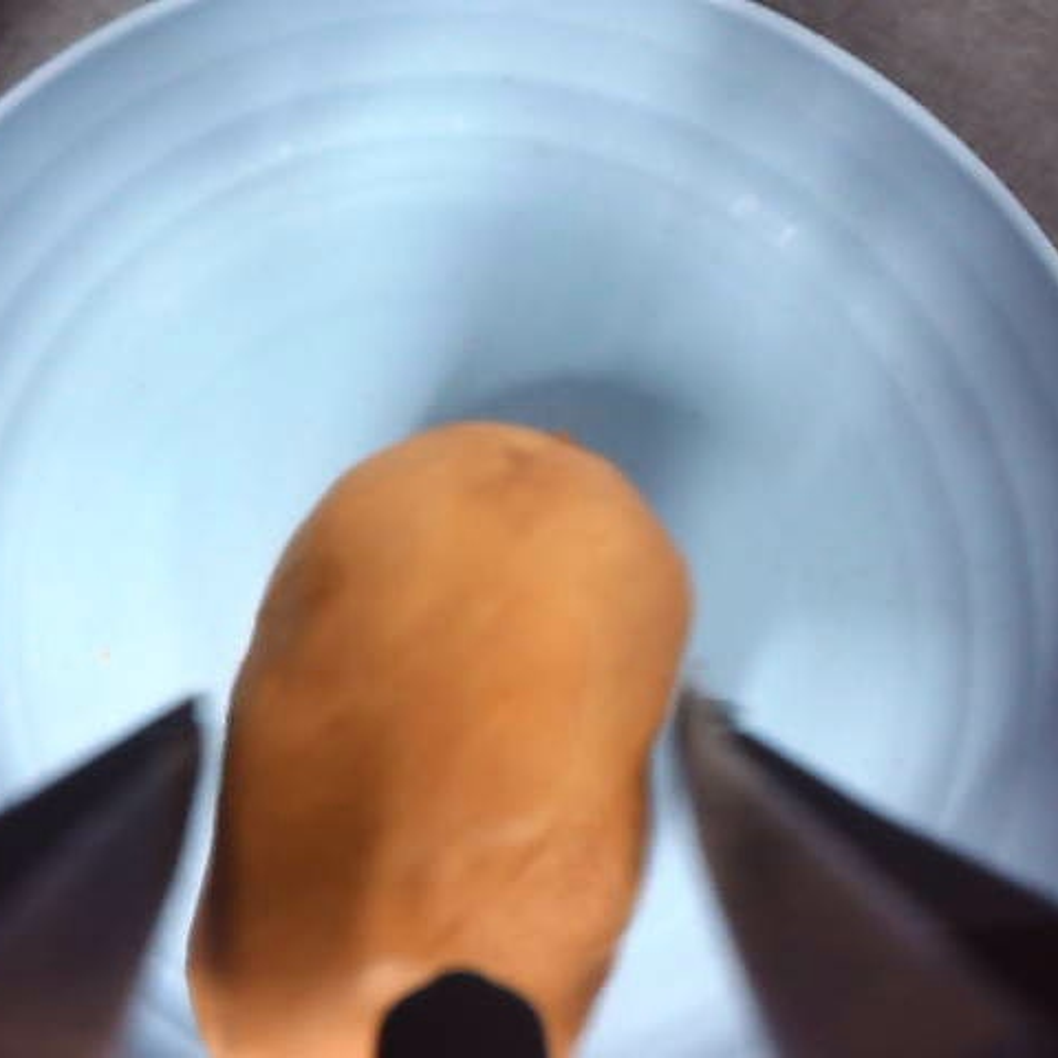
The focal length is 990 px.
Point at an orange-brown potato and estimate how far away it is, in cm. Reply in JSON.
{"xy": [455, 684], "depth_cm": 10.0}
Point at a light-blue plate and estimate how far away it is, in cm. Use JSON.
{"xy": [263, 236], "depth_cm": 15.4}
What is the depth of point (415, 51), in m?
0.14
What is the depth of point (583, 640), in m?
0.10
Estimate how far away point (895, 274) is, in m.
0.14
